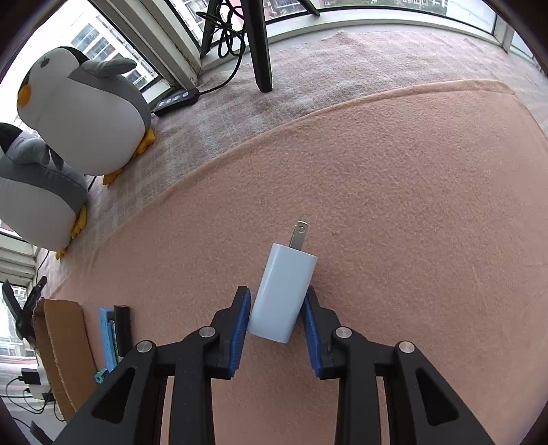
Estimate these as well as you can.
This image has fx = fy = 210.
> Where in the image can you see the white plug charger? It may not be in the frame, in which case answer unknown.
<282, 292>
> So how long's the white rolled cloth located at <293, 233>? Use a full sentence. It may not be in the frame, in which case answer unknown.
unknown
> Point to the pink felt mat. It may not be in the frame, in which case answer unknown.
<394, 191>
